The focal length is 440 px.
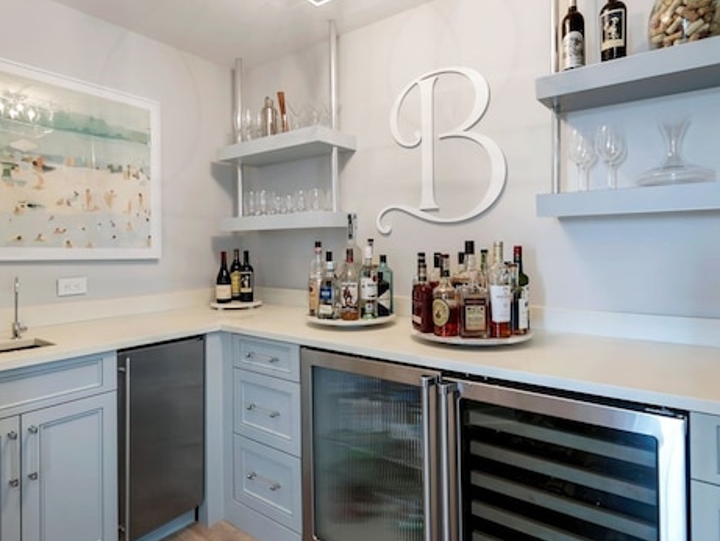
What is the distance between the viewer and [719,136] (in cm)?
145

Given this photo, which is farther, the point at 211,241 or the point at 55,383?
the point at 211,241

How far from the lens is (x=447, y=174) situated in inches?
81.1

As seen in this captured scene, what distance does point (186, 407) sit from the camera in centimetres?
192

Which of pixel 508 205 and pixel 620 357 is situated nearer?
pixel 620 357

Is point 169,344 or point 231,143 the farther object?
point 231,143

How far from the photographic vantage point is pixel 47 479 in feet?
4.97

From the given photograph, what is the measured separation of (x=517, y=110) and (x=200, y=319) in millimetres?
1739

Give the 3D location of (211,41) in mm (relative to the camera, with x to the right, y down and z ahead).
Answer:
(-844, -1304, 2473)

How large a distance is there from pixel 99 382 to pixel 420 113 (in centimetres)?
177

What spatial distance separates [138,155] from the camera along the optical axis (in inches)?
94.0

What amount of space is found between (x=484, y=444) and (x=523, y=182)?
1.06 m

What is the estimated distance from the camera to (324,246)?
251 centimetres

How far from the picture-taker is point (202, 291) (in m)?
2.74

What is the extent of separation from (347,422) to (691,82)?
5.40 ft

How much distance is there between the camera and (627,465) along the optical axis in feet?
3.81

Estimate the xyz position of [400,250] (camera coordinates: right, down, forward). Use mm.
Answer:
(204, -101, 2225)

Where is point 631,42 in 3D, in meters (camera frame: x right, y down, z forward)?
(1.00, -0.84, 1.61)

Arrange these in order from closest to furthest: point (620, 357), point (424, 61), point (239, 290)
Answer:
point (620, 357) < point (424, 61) < point (239, 290)

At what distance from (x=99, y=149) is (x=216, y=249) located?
87 centimetres

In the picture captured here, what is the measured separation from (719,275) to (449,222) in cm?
100

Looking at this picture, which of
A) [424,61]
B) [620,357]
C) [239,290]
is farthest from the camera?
[239,290]

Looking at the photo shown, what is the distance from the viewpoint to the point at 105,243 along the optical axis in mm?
2263
